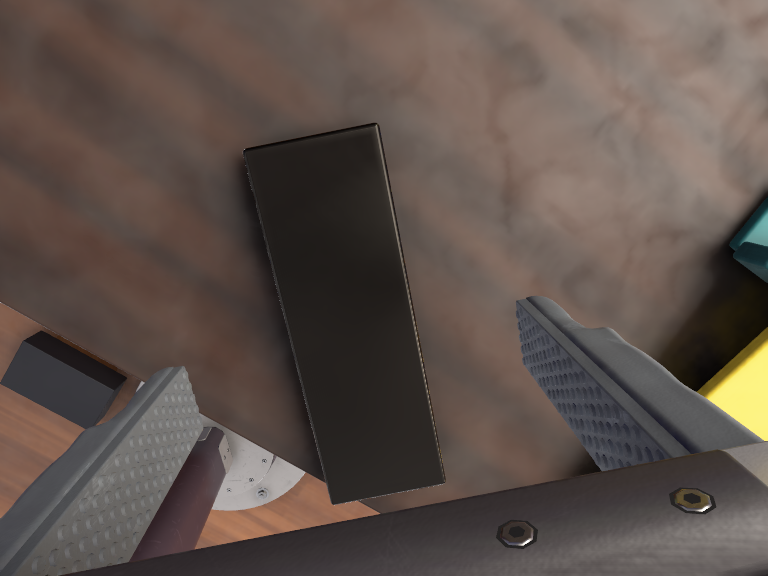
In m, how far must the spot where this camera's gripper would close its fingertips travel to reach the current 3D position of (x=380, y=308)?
0.071

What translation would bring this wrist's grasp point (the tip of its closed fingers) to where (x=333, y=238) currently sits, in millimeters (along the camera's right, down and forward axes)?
(-13, -48, 60)

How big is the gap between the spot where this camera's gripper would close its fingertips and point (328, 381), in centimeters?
8.1

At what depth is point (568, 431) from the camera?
30.0 cm

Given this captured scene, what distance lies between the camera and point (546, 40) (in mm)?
250

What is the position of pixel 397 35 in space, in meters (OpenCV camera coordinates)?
(0.006, -0.114, 0.247)

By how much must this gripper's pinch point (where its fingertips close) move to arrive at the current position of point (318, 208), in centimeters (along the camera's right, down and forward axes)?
(-2.0, -6.1, 5.6)

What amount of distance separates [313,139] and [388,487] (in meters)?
0.173

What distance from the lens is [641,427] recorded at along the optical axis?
0.099 m

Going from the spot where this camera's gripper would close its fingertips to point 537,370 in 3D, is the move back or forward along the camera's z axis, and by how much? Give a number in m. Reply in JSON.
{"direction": "back", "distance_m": 0.019}

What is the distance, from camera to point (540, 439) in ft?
0.987

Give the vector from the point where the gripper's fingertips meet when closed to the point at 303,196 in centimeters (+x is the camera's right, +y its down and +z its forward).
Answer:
(-2.6, -6.6, 5.5)

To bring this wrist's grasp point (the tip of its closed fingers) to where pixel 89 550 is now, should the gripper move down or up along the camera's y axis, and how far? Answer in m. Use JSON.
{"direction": "down", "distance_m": 0.029}

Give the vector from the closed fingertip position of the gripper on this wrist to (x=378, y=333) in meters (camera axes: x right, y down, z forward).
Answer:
(0.007, -0.005, 0.072)

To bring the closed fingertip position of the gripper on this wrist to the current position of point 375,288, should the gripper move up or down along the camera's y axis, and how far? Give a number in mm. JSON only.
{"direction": "up", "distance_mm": 26}

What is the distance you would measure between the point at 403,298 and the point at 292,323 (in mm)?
53

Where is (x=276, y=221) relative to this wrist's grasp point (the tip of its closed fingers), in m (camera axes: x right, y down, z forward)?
(-0.038, -0.055, 0.057)

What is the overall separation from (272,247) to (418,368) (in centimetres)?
8.9

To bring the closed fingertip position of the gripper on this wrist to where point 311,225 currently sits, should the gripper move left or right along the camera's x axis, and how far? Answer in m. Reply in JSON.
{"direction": "left", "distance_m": 0.023}

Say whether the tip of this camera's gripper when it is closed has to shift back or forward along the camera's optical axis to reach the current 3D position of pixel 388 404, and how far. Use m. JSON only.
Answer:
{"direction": "forward", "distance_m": 0.081}
